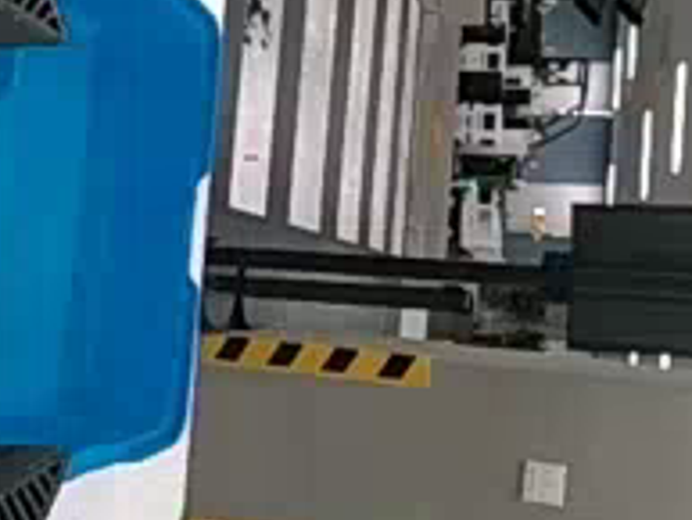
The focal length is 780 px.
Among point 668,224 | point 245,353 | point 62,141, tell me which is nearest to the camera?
point 62,141

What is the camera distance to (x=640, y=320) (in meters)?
1.745

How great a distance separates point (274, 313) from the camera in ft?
10.868

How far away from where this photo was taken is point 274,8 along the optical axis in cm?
314.6

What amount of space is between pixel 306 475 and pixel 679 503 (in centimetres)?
114.9

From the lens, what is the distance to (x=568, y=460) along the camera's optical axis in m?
2.406

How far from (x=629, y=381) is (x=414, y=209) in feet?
15.875

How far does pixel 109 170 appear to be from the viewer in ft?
1.905

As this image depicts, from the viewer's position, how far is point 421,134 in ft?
23.700

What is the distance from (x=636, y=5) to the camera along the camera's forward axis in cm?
691.8

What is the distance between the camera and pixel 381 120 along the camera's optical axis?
544.1 cm

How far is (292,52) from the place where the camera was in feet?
11.266

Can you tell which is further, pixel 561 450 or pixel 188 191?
pixel 561 450

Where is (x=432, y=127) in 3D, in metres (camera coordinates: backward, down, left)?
(-7.661, -1.313, -0.847)

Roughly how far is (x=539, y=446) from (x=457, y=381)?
0.317m

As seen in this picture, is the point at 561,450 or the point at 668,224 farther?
the point at 561,450

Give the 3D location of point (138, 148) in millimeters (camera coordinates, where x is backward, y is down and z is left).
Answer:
(-587, -85, 157)

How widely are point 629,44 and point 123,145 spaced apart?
7.675m

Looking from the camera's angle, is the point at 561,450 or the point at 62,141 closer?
the point at 62,141

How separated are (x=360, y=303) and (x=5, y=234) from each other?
2185mm

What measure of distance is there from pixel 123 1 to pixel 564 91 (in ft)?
25.081

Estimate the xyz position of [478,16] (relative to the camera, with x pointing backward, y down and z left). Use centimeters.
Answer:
(-725.5, -229.5, -124.5)

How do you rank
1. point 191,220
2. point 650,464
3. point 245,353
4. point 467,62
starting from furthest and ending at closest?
point 467,62 > point 245,353 > point 650,464 > point 191,220
